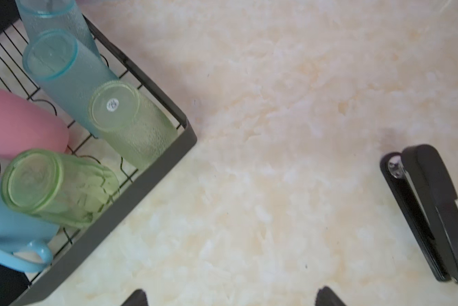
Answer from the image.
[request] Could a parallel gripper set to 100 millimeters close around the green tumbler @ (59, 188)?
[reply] yes
